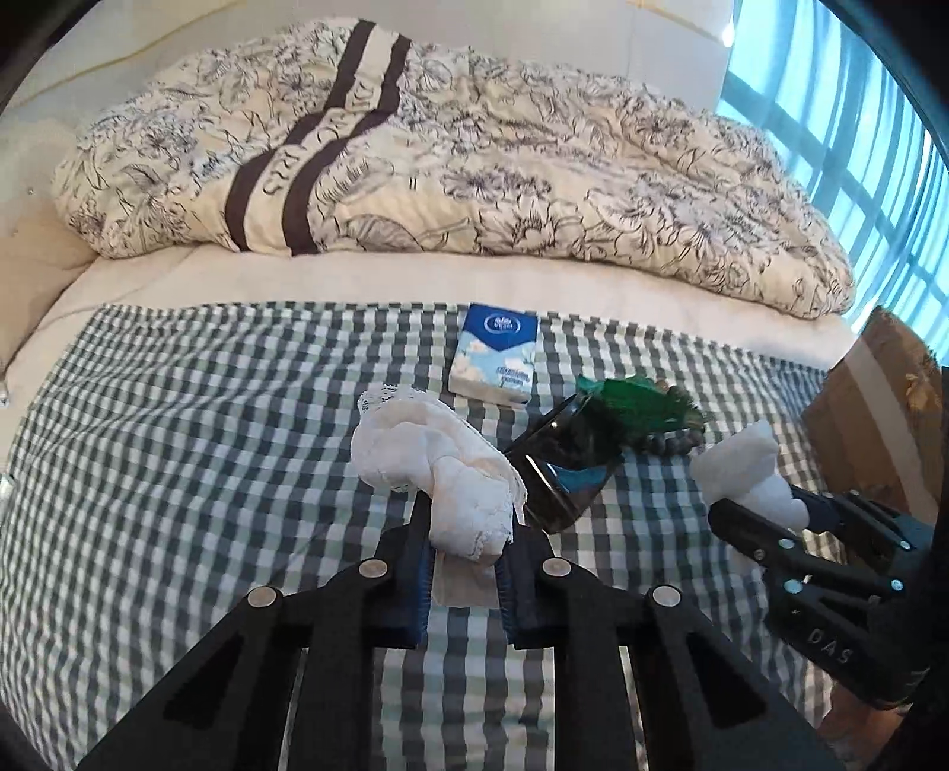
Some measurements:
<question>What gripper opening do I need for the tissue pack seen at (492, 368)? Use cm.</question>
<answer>Approx. 5.0 centimetres</answer>
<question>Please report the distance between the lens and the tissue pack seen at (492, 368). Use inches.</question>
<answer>Approx. 9.0 inches</answer>
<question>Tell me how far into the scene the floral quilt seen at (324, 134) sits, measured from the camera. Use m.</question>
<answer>Approx. 0.408 metres</answer>
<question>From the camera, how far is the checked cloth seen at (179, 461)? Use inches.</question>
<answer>Approx. 7.4 inches</answer>
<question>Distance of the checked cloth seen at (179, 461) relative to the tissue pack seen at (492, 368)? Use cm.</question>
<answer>Approx. 21.8 centimetres</answer>
